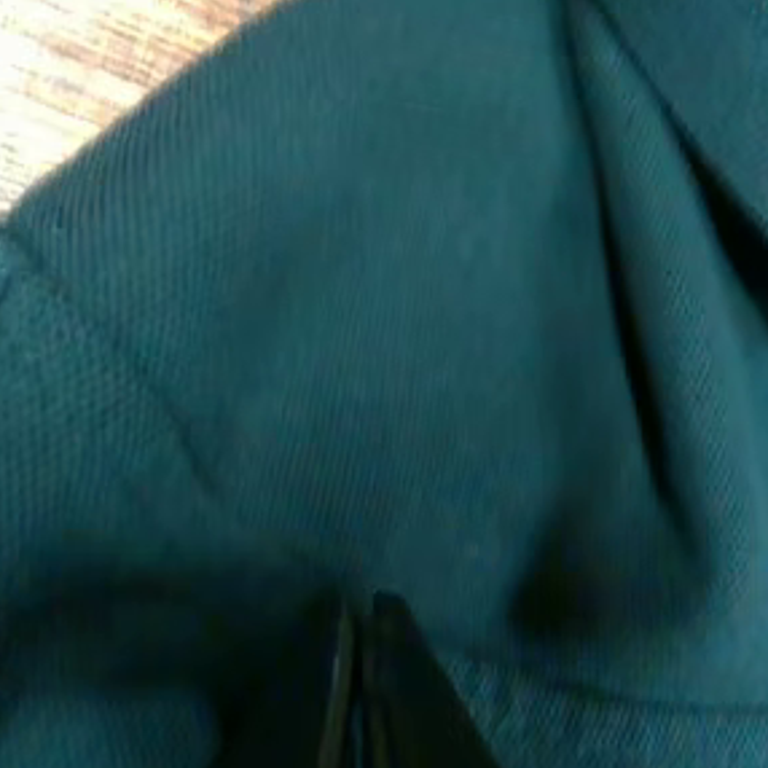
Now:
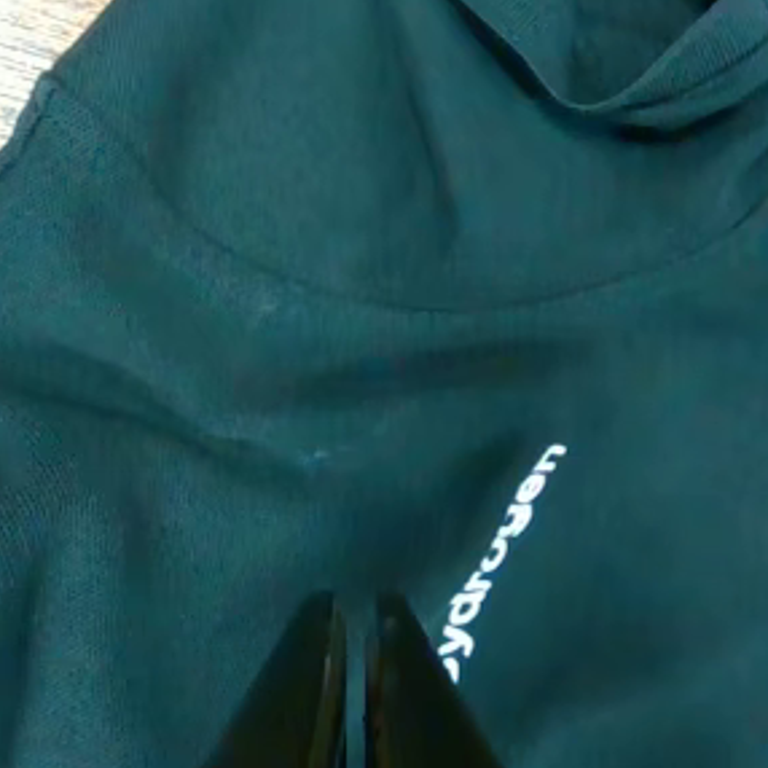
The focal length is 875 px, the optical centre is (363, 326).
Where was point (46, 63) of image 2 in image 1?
out of view
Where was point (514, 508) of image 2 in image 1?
out of view
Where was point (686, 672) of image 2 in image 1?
out of view
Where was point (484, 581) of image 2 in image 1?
out of view
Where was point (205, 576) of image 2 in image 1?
out of view
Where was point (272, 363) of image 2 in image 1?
out of view
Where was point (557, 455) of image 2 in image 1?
out of view
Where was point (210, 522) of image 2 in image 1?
out of view
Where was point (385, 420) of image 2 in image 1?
out of view
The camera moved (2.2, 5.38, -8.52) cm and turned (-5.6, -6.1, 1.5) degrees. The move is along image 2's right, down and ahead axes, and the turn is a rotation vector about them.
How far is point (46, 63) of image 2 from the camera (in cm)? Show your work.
Match in image 1: out of view, so can't triangulate
Estimated depth ≈ 17.3 cm
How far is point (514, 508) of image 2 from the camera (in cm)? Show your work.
Match in image 1: out of view, so can't triangulate
Estimated depth ≈ 20.1 cm
